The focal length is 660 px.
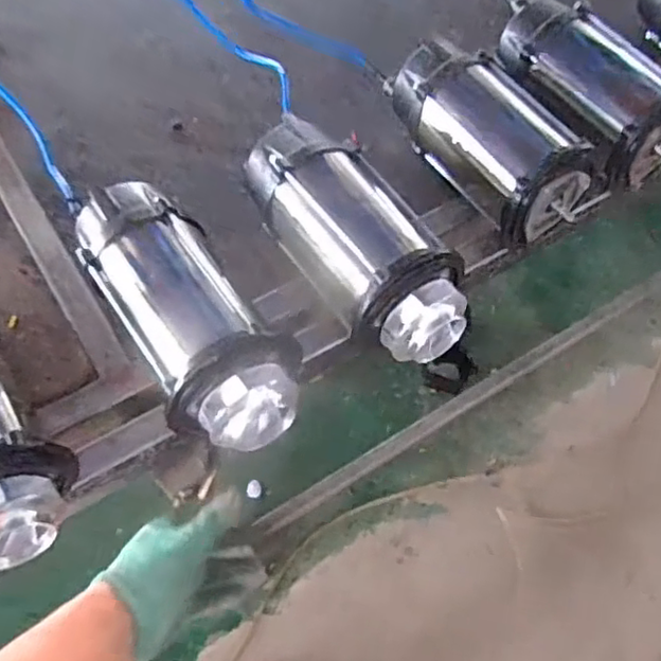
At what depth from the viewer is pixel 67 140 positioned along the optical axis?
0.908 meters

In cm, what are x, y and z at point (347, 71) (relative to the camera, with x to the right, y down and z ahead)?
(2.6, -33.6, 90.1)

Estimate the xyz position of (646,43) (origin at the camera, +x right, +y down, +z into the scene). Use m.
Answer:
(0.493, -0.444, 1.028)

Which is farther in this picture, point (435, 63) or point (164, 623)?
point (435, 63)

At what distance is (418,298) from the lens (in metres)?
0.656

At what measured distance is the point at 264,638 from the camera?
1.372 metres

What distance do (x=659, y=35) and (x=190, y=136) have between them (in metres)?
0.719

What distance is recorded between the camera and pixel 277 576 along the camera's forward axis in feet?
4.643

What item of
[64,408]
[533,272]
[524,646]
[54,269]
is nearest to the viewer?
[64,408]

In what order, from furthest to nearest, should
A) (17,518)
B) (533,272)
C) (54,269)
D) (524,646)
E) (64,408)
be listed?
(533,272)
(524,646)
(54,269)
(64,408)
(17,518)

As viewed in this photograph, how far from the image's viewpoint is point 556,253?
175.1 cm

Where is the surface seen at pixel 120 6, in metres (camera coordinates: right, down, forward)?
(-0.311, -0.483, 1.079)

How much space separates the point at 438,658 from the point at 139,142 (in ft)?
3.665

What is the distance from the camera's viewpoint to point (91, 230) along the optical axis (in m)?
0.719

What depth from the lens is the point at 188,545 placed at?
514 mm

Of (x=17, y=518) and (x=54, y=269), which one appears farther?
(x=54, y=269)

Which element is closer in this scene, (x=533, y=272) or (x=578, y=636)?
(x=578, y=636)

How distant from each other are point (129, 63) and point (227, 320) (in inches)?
21.84

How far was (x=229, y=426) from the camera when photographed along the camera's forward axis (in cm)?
61.6

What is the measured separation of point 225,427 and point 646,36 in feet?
2.957

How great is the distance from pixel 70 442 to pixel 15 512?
134mm

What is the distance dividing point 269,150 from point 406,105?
203 millimetres

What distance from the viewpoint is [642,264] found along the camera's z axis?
1648 millimetres
